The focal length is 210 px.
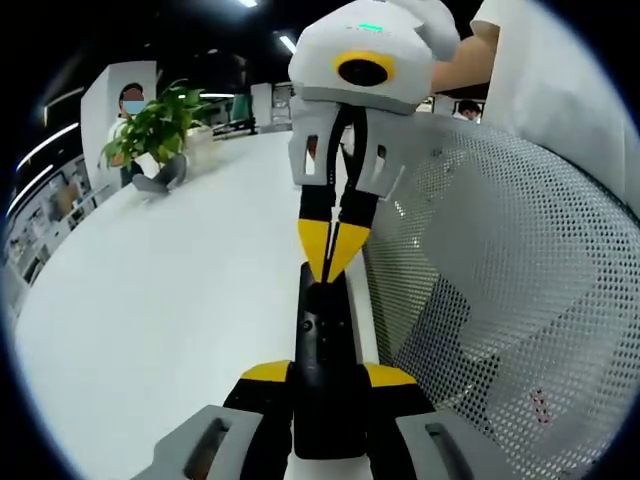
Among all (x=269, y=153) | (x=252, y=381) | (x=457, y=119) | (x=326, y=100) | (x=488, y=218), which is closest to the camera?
(x=252, y=381)

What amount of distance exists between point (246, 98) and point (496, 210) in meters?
1.842

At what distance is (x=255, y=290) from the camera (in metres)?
0.177

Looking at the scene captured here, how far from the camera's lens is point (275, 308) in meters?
0.162

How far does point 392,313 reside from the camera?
177 mm

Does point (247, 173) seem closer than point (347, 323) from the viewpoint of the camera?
No

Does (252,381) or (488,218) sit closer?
(252,381)

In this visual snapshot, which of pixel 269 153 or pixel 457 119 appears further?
pixel 269 153

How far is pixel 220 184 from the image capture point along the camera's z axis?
1.334 feet

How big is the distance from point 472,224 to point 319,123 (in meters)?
0.134

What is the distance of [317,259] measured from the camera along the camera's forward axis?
0.141 metres

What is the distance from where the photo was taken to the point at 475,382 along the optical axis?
10.2cm

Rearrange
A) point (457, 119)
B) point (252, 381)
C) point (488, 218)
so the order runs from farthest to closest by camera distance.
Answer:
point (457, 119), point (488, 218), point (252, 381)

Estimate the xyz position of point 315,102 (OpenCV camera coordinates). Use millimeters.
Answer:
(-10, -94, 102)

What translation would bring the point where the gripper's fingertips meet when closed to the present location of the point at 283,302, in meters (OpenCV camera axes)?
(-0.037, -0.014, 0.043)

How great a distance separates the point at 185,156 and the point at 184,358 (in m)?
0.551

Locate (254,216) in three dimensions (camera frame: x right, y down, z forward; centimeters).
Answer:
(-10.8, -5.8, 27.9)

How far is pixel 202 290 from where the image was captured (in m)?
0.174

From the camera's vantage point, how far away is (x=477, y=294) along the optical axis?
0.411 feet

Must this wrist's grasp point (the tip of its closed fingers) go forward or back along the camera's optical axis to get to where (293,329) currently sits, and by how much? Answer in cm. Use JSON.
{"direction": "forward", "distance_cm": 2.4}

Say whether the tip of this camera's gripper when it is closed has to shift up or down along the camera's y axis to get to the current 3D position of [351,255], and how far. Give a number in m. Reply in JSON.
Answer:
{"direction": "up", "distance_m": 0.052}

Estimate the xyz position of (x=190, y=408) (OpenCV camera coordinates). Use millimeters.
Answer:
(-94, 101, 90)

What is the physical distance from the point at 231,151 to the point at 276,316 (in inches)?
34.42

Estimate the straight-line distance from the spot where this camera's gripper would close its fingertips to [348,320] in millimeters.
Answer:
18

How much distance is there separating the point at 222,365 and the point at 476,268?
7.73 inches

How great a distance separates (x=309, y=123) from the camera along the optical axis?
0.358ft

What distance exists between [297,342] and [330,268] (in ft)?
0.178
